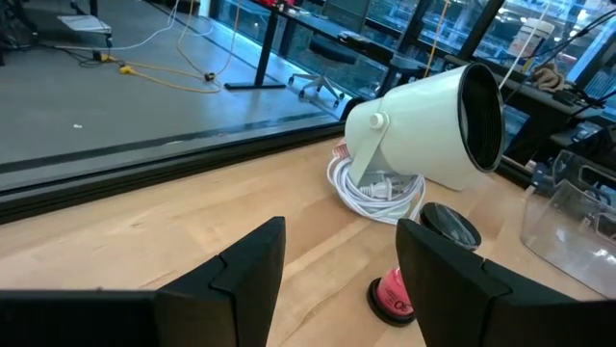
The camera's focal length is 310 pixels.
- end effector to the red sand timer at column 394, row 293 axial: 114 mm
- end effector to the white lamp at column 434, row 130 axial: 196 mm
- the red sand timer at column 394, row 293 lateral displacement: right 59 mm
- sideways offset of the white lamp at column 434, row 130 from fingertips: right 106 mm
